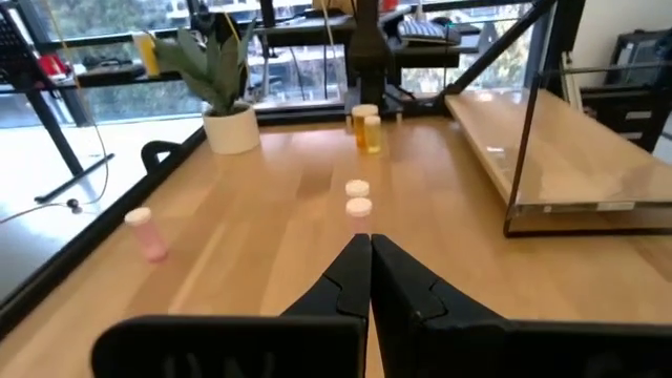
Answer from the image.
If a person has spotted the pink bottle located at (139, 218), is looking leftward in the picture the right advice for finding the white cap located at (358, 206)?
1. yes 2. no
2
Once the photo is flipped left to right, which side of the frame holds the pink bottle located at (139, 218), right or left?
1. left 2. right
2
